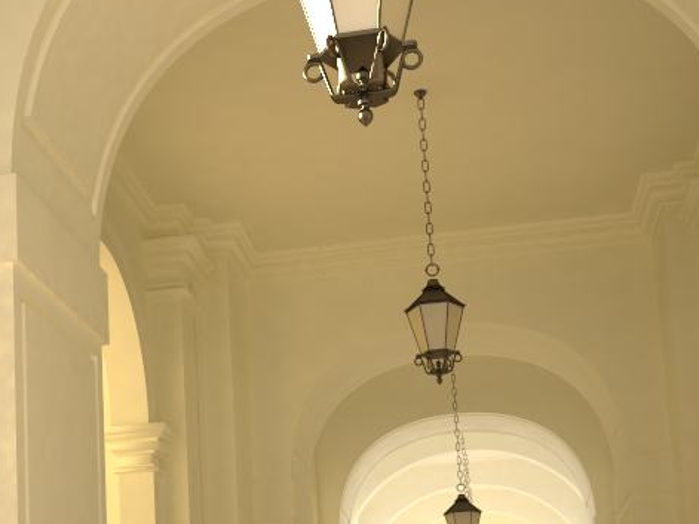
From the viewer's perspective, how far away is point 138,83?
25.6 feet

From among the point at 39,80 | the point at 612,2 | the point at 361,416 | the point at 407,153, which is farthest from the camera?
the point at 361,416

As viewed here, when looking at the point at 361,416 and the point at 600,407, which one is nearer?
the point at 600,407

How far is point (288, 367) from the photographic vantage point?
14.7 metres

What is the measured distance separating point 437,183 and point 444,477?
1516cm

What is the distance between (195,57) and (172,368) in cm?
347

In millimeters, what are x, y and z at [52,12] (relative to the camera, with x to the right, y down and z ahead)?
(-1456, -1197, 6616)

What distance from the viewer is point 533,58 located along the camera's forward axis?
11.2 metres

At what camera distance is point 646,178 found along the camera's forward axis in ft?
44.7

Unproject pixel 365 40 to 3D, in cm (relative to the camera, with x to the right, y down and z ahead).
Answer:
(4, -69, 442)

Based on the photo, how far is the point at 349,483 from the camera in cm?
1896

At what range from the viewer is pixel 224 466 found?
1335 centimetres

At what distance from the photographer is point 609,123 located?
12487 millimetres

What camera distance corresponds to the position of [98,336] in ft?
23.9

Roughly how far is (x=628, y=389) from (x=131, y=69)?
26.8 ft

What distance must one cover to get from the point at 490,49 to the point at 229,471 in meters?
5.00

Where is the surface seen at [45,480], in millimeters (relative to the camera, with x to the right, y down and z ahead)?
(-1469, 1034, 6140)

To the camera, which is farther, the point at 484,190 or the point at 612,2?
the point at 484,190

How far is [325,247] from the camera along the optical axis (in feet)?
48.7

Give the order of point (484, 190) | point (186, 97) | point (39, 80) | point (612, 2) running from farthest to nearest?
point (484, 190) → point (186, 97) → point (612, 2) → point (39, 80)

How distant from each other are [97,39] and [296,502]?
26.4 ft

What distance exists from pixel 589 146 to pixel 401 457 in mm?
12073

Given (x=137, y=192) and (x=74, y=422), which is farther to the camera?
(x=137, y=192)
